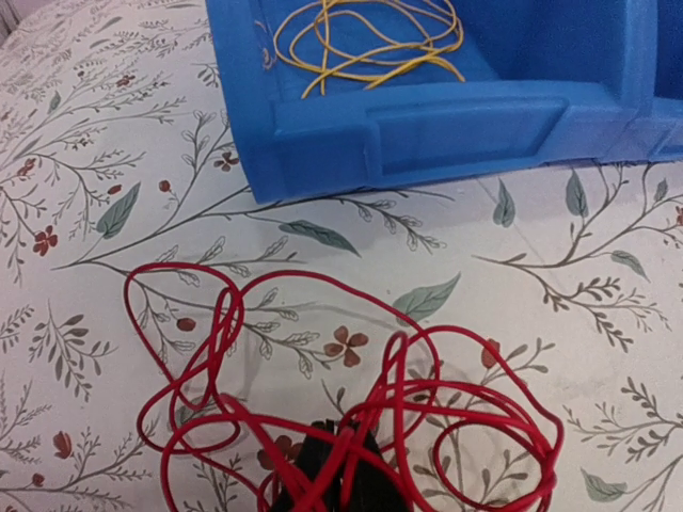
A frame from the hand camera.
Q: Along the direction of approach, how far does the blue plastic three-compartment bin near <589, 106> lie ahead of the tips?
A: Approx. 5.3 centimetres.
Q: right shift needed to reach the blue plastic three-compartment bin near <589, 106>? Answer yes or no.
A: yes
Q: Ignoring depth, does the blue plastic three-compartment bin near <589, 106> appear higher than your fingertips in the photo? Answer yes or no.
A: Yes.
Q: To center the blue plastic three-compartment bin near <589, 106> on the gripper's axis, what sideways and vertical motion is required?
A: 9.0 centimetres right, 9.0 centimetres up.
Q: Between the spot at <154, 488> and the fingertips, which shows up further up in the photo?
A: The fingertips.
